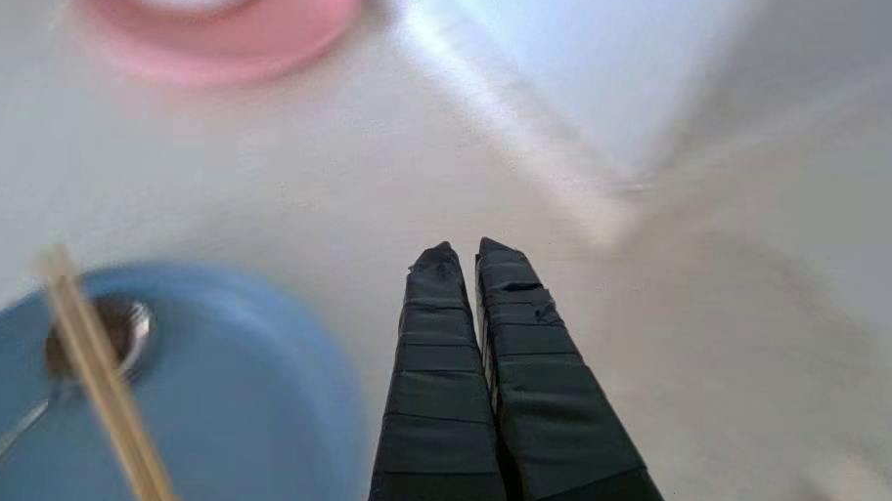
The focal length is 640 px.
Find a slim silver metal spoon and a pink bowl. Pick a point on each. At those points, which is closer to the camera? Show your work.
Slim silver metal spoon: at (125, 315), depth ~ 33.3 cm
Pink bowl: at (243, 45), depth ~ 45.7 cm
Comparison: 33.3 < 45.7
Answer: slim silver metal spoon
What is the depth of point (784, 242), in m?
0.449
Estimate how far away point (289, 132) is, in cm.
43.6
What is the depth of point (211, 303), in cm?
34.9
